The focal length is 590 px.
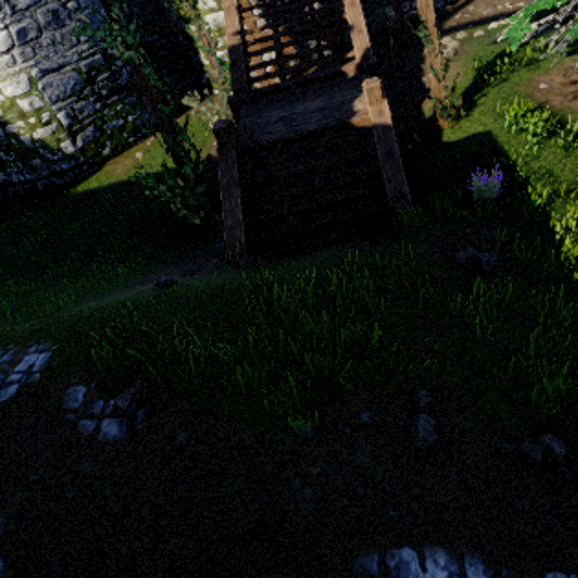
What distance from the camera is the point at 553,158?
10712 millimetres

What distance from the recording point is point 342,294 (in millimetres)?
8053

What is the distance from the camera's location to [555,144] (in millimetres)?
11019

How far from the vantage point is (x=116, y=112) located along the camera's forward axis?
1986 cm

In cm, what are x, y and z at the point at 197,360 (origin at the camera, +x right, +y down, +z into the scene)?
(-108, 82, 702)

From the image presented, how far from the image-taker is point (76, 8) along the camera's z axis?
1797 centimetres

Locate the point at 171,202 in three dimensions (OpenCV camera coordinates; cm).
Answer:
(-267, -202, 1342)

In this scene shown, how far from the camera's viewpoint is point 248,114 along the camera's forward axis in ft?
42.6

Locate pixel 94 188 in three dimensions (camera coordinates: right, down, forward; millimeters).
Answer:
(-6194, -3290, 18765)

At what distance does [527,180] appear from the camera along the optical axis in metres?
10.3

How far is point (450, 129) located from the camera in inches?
481

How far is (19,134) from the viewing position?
61.7ft
